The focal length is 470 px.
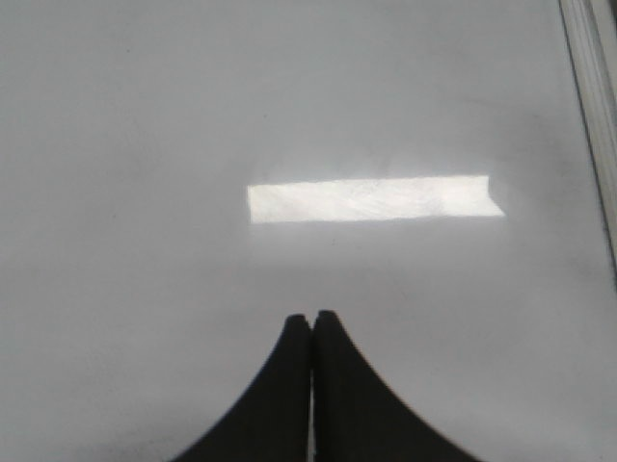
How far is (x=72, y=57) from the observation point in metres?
0.220

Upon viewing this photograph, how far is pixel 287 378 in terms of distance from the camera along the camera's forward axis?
0.083 m

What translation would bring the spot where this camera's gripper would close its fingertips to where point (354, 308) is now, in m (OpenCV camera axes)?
(0.015, 0.000, 0.055)

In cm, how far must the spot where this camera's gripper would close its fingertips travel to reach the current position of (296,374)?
3.3

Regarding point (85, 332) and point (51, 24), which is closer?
point (85, 332)

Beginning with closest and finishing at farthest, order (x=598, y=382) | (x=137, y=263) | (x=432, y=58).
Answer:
(x=598, y=382) < (x=137, y=263) < (x=432, y=58)

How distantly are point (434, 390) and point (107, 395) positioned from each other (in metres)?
0.114

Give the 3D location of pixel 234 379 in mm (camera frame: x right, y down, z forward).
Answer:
(-27, 56, 167)

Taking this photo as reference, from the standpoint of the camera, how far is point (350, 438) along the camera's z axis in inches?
2.54

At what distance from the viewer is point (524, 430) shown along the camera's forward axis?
154mm

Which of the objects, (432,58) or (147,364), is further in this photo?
(432,58)

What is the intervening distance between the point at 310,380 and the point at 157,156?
0.143 meters

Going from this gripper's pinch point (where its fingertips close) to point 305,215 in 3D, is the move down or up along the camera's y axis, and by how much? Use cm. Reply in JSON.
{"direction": "up", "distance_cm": 3.4}

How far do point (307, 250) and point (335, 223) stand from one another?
0.016 m

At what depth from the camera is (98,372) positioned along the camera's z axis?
0.171 metres

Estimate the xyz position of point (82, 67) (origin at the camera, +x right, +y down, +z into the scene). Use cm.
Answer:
(-10.5, -7.0, 21.8)

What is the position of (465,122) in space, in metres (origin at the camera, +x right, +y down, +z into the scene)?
(0.062, -0.040, 0.194)

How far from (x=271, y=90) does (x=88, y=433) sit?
14.9 cm

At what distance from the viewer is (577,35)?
0.644ft

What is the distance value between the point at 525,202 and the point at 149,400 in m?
0.156

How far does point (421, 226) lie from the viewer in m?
0.181

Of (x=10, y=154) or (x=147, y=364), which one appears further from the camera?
(x=10, y=154)

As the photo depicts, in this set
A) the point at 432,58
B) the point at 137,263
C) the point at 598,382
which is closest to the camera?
the point at 598,382

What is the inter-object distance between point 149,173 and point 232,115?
43 mm

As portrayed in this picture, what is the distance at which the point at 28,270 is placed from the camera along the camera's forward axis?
187 mm

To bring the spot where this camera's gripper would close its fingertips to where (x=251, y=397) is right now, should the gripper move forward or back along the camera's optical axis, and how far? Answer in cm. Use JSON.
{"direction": "back", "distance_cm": 3.9}

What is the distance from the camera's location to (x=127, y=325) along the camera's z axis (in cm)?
17.6
